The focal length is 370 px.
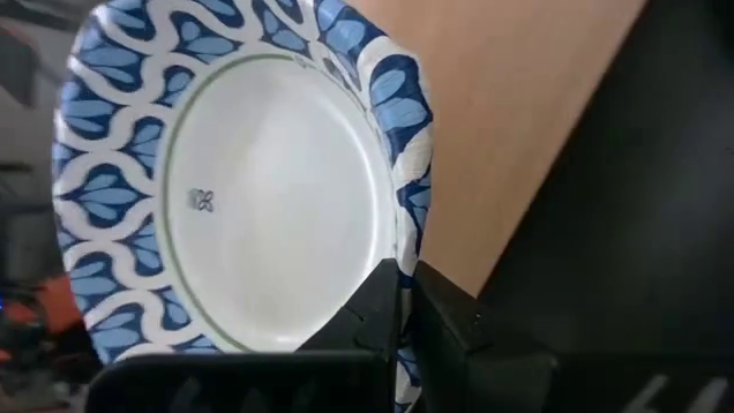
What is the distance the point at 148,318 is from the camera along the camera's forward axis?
16.0 centimetres

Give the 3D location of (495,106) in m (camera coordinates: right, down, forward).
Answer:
(0.055, -0.043, 0.160)

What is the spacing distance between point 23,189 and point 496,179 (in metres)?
3.63

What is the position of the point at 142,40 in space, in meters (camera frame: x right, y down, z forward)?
(-0.087, -0.064, 0.144)

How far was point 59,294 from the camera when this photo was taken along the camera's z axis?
206.5cm

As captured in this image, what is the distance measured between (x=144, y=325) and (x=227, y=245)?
1.86 inches

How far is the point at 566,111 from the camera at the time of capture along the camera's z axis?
147mm

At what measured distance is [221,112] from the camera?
16.3 cm

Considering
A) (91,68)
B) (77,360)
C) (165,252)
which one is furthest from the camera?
(77,360)

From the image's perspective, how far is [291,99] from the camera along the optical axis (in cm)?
14.9

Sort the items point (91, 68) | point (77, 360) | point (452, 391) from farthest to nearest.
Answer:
point (77, 360) → point (91, 68) → point (452, 391)

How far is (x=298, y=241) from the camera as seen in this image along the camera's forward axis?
0.16 meters

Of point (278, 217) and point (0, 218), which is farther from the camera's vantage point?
point (0, 218)

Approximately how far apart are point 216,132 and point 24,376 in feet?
8.95

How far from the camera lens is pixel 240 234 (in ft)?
0.56

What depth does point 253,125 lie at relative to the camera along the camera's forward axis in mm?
160

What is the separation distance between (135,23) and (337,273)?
122 mm

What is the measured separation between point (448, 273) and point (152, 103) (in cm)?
15.1

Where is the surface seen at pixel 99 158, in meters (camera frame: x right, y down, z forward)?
(-0.112, -0.020, 0.156)

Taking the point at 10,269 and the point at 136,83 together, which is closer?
the point at 136,83

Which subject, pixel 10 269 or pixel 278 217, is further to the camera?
pixel 10 269

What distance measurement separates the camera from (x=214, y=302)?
0.17 m

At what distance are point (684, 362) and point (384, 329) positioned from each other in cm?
4.1
